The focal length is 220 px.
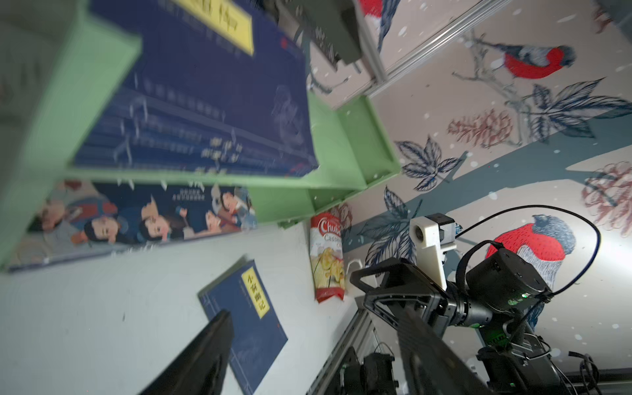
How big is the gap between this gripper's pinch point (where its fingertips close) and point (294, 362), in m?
0.503

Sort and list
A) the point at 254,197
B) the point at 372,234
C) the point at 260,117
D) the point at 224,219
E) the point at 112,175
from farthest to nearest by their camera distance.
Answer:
1. the point at 372,234
2. the point at 254,197
3. the point at 224,219
4. the point at 260,117
5. the point at 112,175

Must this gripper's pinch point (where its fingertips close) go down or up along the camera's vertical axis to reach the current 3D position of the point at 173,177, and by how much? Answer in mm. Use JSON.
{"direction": "up", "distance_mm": 59}

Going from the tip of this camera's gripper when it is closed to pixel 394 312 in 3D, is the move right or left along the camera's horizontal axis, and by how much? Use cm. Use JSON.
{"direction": "right", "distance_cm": 10.2}

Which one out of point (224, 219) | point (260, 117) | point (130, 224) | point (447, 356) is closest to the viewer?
point (447, 356)

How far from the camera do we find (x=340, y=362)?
609 mm

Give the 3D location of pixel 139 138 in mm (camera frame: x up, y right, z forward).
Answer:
(24, -82, 104)

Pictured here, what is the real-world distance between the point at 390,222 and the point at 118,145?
2.714 ft

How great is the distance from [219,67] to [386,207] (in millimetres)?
776

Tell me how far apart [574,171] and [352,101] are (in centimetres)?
62.0

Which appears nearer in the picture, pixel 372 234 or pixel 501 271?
pixel 501 271

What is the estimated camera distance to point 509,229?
65.8cm

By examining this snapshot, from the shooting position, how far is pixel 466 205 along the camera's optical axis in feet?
2.326

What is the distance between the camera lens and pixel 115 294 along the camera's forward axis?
29.7cm

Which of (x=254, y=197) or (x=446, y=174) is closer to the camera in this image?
(x=254, y=197)

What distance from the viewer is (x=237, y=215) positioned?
32.3 cm

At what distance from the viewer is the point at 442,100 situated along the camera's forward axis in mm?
744

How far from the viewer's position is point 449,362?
66 millimetres

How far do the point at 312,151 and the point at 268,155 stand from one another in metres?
0.074

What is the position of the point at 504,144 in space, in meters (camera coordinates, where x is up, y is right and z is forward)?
(0.133, 0.564, 0.661)

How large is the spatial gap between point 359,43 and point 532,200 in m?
0.634

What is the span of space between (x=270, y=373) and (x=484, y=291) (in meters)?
0.402

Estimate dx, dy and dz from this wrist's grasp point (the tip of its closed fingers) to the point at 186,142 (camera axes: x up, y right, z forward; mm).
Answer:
(76, -69, 27)

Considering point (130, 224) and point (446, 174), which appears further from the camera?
point (446, 174)

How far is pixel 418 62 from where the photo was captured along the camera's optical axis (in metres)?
0.778

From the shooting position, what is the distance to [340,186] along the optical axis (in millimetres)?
368

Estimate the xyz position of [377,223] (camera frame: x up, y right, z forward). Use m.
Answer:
(-0.111, 0.240, 0.854)
